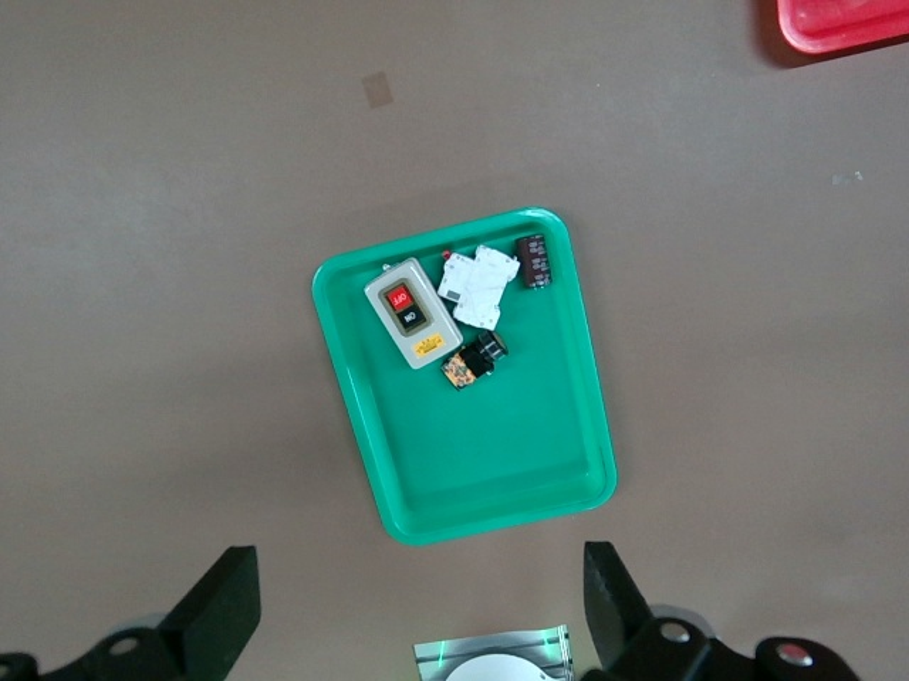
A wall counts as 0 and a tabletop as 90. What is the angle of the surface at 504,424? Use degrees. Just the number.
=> 90
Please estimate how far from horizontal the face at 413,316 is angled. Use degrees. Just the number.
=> 5
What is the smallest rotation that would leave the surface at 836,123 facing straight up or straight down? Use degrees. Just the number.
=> 0
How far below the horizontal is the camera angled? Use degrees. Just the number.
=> 77
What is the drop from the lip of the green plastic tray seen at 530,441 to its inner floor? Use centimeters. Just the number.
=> 2.4
